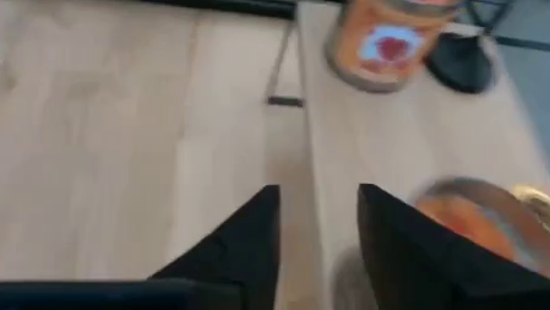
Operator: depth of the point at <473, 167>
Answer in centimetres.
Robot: Around 28.9 centimetres.
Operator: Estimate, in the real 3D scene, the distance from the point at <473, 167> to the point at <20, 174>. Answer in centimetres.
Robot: Somewhere around 39.5 centimetres.
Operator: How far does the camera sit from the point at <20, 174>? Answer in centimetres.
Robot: Roughly 37.3 centimetres.
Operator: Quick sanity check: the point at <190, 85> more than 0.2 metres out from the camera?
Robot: Yes
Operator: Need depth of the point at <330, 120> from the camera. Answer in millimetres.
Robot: Close to 285 millimetres.
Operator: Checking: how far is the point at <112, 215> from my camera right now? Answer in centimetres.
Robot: The point at <112, 215> sits about 37.1 centimetres away.
